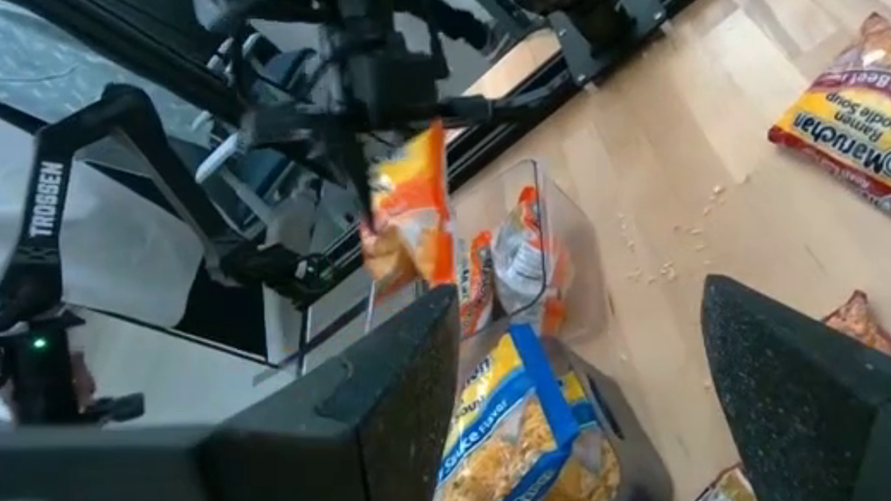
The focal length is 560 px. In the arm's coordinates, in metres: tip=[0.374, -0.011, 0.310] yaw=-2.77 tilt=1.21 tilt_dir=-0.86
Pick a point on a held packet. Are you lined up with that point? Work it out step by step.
Held packet: at (411, 218)
Where the gripper would land if lowered straight down: below the image
Offset right in the image ≈ -0.196 m
Offset up in the image ≈ 0.194 m
Image right, in the arm's axes = (cos(yaw), sin(yaw)) = (cos(-2.77), sin(-2.77)) = (-0.932, -0.363)
Image up, in the arm's axes = (-sin(yaw), cos(yaw)) = (0.363, -0.932)
Move = offset right × image right + offset up × image up = -0.196 × (-0.932, -0.363) + 0.194 × (0.363, -0.932) = (0.253, -0.110) m
New position = tip + move = (0.374, -0.011) + (0.253, -0.110) = (0.627, -0.121) m
Length of the move = √(0.253² + (-0.110)²) = 0.276 m
Lined up (within 0.02 m)? 0.276 ≥ 0.02, so no
